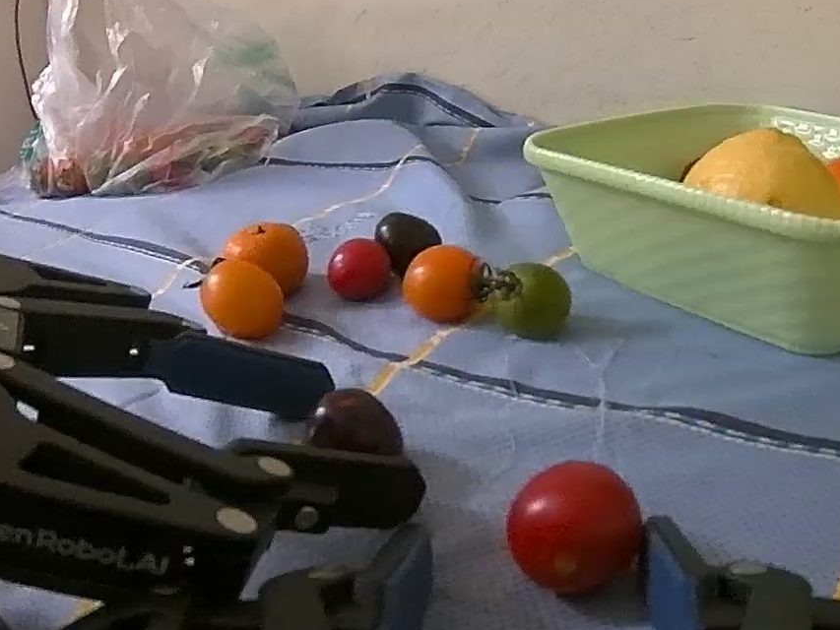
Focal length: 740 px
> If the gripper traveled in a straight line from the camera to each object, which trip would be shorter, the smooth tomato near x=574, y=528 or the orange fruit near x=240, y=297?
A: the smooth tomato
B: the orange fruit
A
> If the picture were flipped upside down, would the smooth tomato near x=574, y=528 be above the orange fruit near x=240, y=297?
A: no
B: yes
B
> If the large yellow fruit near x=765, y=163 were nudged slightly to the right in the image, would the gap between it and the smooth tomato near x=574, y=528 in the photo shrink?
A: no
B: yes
A
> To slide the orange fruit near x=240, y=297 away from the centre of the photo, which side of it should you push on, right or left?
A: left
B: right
B
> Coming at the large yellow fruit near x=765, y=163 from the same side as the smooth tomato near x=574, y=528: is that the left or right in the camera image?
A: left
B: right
A
